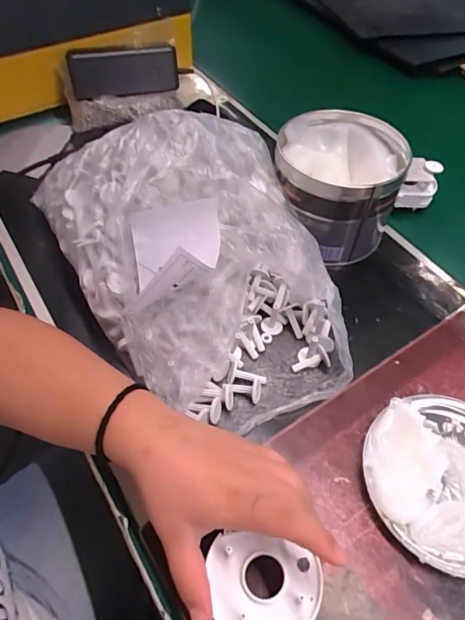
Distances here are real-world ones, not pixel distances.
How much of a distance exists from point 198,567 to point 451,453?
21.1cm

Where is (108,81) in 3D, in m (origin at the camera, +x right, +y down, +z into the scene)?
(-0.154, -0.284, 0.551)

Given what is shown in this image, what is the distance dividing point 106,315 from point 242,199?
0.15 meters

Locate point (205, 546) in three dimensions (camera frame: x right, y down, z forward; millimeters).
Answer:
(-17, 149, 278)

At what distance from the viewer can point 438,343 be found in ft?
1.36

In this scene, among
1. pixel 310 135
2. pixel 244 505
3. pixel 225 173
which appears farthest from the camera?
pixel 310 135

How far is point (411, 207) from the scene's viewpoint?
20.38 inches

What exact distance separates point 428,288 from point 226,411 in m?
0.25

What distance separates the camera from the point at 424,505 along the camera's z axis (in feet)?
1.04

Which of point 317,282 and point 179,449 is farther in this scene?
point 317,282

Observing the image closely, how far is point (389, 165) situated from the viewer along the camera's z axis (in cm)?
45.4

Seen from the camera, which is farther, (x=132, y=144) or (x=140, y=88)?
(x=140, y=88)

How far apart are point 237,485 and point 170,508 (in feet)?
0.14

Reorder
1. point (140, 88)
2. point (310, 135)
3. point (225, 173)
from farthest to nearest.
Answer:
point (140, 88) → point (310, 135) → point (225, 173)

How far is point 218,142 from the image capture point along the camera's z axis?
388 mm

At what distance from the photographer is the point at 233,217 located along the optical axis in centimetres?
37.9

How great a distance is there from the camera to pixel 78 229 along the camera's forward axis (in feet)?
1.27

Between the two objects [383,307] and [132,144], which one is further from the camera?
[383,307]

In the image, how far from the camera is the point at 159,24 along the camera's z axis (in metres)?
0.60

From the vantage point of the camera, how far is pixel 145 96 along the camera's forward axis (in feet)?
1.82

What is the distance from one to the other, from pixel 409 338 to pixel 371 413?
3.79 inches

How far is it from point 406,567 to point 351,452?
8.3 cm

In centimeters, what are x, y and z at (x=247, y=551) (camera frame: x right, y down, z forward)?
(1.0, 15.2, 27.9)
